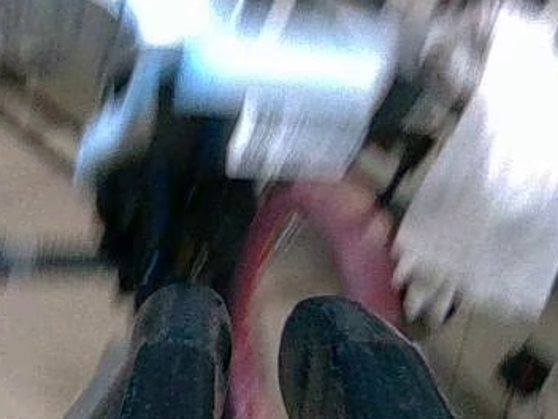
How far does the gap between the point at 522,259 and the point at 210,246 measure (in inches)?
31.18

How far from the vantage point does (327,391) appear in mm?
77

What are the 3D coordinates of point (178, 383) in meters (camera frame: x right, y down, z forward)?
(-0.011, 0.019, 0.068)

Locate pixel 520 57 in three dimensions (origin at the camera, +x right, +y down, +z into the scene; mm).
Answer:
(330, -207, 938)

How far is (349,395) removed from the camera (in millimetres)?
70

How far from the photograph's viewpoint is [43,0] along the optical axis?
0.239m

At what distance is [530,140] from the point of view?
0.887 m

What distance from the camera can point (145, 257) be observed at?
198 mm

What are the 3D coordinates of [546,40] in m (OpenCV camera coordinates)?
(0.379, -0.239, 0.979)

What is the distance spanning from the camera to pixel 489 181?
0.883 m

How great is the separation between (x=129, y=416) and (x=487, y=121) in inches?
34.99

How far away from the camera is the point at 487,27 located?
0.962 m

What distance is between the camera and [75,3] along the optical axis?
0.780ft

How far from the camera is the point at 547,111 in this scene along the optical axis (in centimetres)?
90.4
